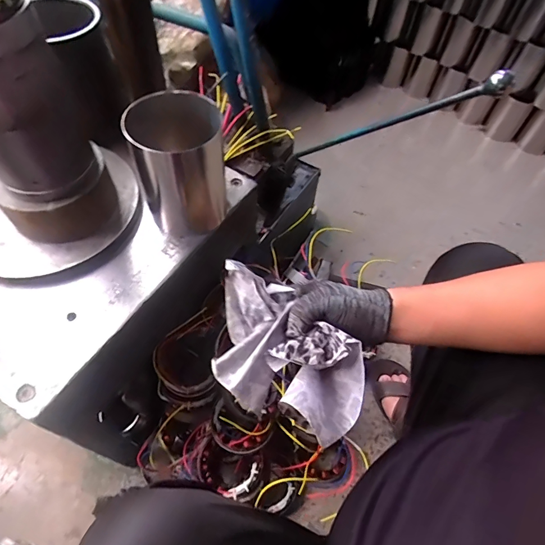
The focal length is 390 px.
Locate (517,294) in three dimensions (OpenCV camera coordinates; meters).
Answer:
(0.272, 0.025, 0.433)

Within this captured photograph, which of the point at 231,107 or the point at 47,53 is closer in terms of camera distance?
the point at 47,53

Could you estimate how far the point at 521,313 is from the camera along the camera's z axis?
0.428 m

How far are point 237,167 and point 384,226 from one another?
2.041 ft

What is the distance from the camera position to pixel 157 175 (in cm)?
50.6

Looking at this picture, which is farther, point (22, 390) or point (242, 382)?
point (22, 390)

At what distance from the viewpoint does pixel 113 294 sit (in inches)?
20.74

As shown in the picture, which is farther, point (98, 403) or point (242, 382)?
point (98, 403)

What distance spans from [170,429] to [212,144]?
57.3 cm

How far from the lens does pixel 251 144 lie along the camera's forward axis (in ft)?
2.652

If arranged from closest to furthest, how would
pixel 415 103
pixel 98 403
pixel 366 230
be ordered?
pixel 98 403
pixel 366 230
pixel 415 103

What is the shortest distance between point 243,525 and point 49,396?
0.870ft

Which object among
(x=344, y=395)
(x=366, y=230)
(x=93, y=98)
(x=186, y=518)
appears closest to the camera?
(x=186, y=518)

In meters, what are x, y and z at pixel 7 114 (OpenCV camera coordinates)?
(-0.273, -0.162, 0.401)

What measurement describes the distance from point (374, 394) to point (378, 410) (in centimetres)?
3.5

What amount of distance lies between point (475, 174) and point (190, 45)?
43.73 inches

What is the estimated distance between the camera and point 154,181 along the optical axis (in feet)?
1.690

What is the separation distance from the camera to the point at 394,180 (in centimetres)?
134.7

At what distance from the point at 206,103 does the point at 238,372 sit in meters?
0.351

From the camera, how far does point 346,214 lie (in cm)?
123.8

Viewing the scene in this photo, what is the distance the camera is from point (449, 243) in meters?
1.171

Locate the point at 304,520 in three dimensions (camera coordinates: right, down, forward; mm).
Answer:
(65, 499, 784)

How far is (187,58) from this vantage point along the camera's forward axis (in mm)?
797
